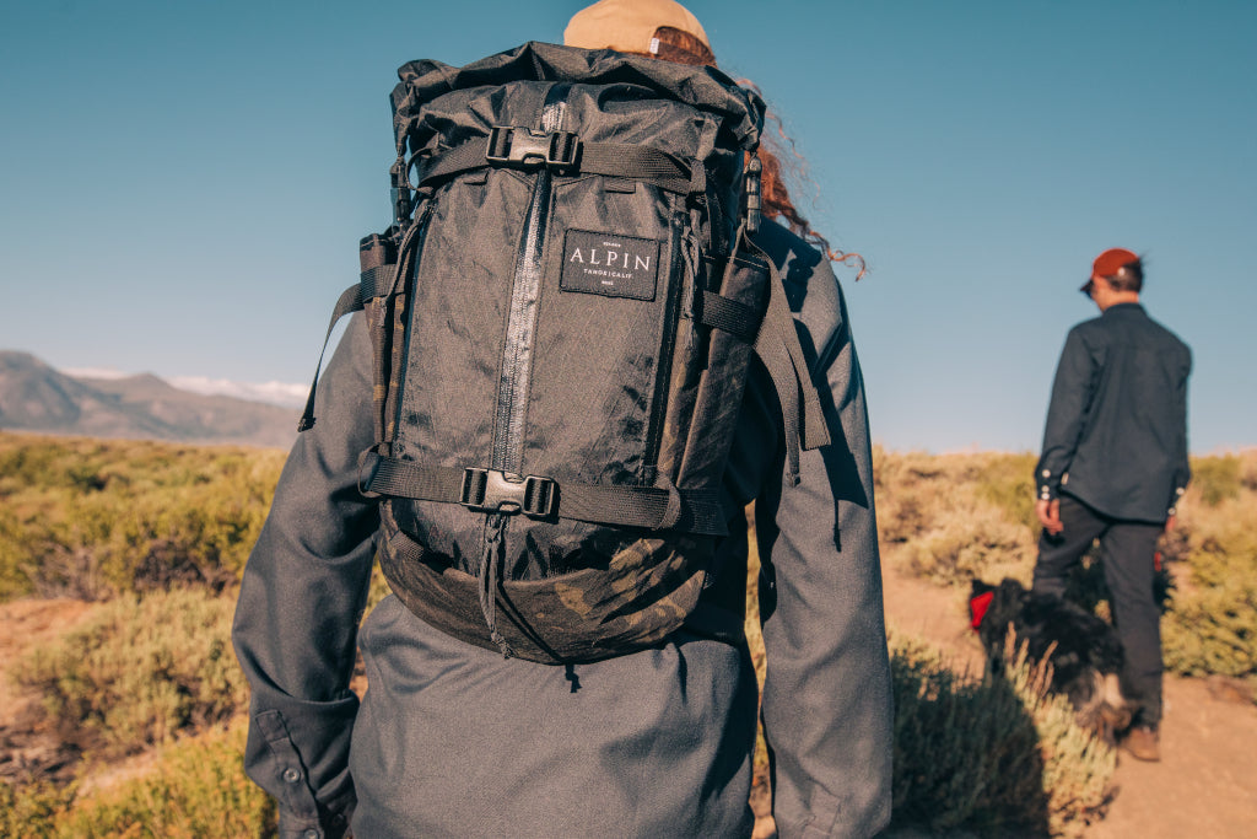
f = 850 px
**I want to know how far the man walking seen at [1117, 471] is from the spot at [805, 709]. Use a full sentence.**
The distance from the man walking seen at [1117, 471] to the spot at [805, 709] is 77.3 inches.

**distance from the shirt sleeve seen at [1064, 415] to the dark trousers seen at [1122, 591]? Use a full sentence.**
The estimated distance from the dark trousers seen at [1122, 591] to the shirt sleeve seen at [1064, 415] is 20.8 inches.

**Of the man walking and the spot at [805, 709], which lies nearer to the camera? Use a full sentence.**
Of the man walking and the spot at [805, 709], the one in front from the camera's view is the spot at [805, 709].

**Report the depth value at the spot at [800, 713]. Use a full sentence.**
Looking through the camera, the spot at [800, 713] is about 37.1 inches away.

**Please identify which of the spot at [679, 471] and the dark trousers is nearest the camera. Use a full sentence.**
Between the spot at [679, 471] and the dark trousers, the one more in the foreground is the spot at [679, 471].

